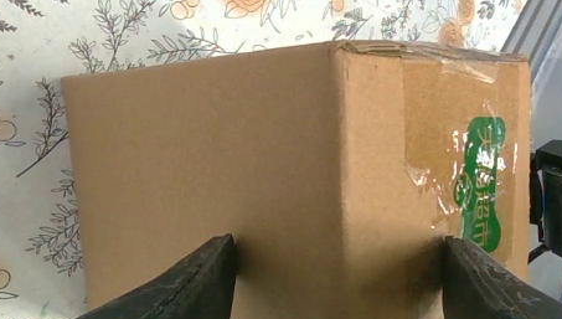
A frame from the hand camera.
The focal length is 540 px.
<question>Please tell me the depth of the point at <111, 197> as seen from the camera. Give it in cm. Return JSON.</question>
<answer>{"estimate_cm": 22.1}</answer>
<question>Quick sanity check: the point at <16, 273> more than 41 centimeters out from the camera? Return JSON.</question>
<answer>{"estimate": false}</answer>
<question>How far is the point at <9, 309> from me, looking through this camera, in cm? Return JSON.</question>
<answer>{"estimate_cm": 24.4}</answer>
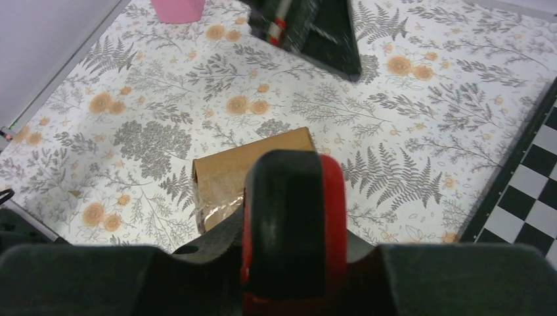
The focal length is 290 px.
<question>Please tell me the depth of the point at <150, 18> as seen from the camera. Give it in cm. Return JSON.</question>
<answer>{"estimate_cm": 61.2}</answer>
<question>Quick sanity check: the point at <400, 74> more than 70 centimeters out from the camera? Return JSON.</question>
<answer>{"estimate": false}</answer>
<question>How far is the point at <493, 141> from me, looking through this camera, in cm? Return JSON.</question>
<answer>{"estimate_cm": 42.2}</answer>
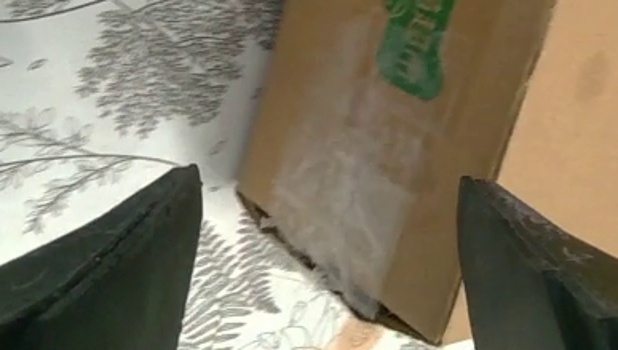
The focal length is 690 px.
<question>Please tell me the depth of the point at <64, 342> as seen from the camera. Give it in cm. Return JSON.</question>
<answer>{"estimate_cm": 7.5}</answer>
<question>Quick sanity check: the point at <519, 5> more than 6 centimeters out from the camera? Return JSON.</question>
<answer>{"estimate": true}</answer>
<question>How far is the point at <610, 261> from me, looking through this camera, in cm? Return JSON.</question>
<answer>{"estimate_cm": 9.7}</answer>
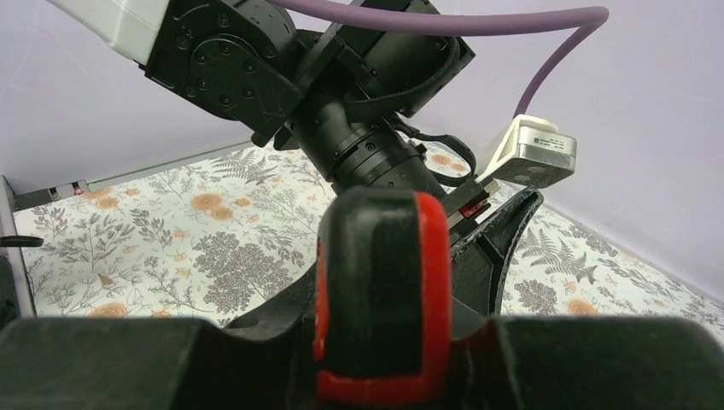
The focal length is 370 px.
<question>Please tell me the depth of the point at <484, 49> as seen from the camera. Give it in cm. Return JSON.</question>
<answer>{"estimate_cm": 68.3}</answer>
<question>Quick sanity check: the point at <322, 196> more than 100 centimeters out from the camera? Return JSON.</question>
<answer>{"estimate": false}</answer>
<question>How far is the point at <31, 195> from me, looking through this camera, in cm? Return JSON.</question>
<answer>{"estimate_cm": 57.3}</answer>
